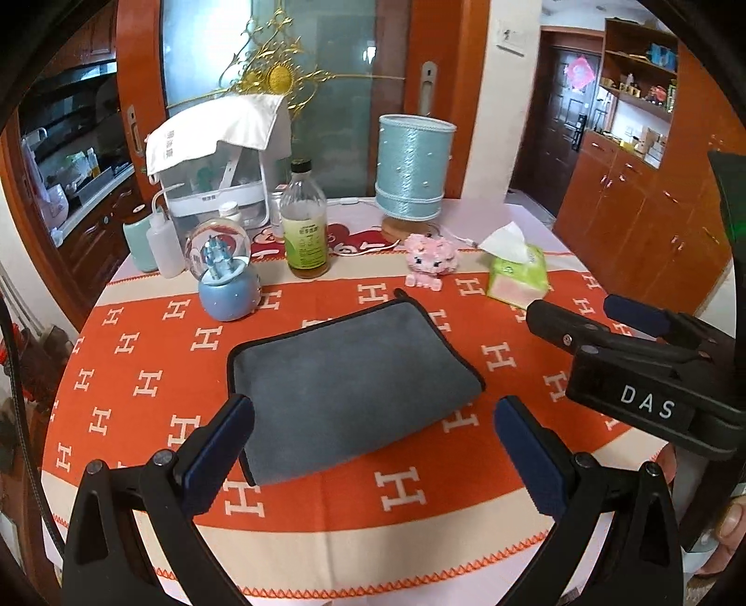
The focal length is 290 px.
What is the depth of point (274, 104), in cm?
44.7
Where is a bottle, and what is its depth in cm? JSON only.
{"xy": [304, 201], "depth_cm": 38.3}
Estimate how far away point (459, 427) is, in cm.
31.7
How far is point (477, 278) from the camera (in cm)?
50.6
